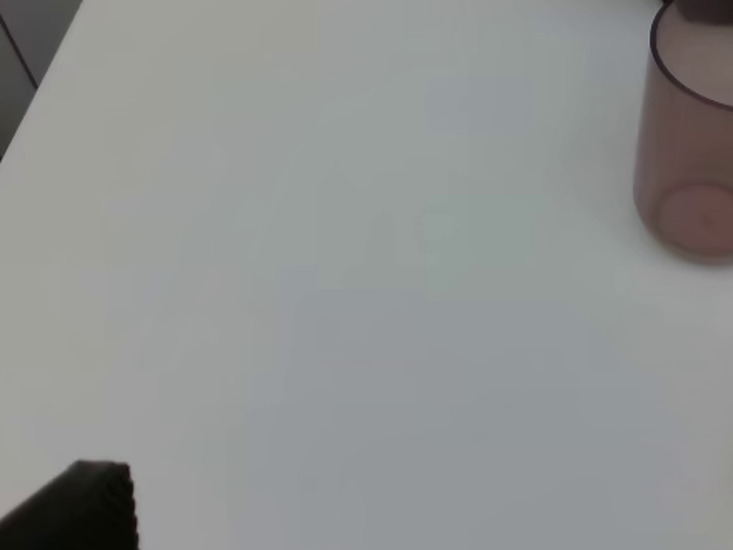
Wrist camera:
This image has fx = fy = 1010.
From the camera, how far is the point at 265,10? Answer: 0.507 metres
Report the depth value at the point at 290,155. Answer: 0.456 metres
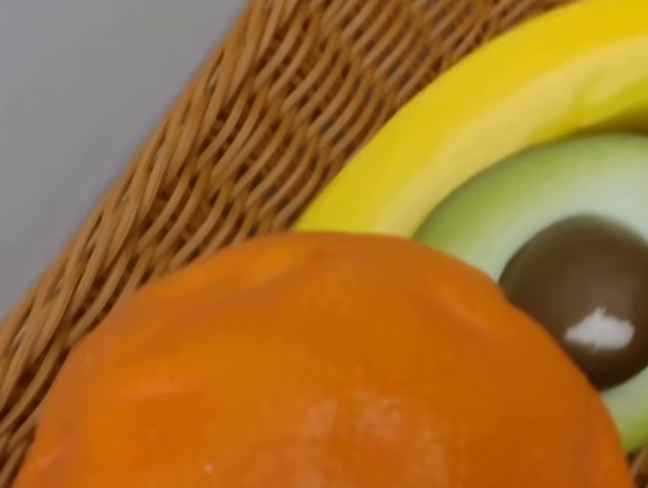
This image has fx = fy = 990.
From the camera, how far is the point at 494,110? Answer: 0.228 metres
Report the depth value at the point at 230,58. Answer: 0.243 metres
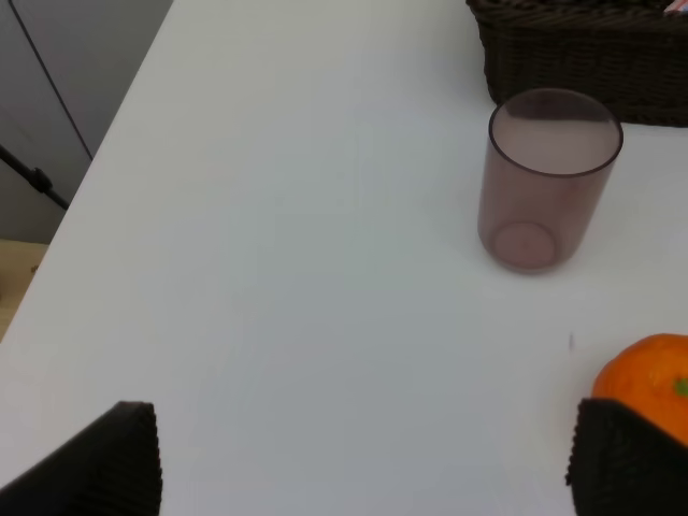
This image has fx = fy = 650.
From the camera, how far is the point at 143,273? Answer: 0.400 metres
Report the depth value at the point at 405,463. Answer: 0.332 metres
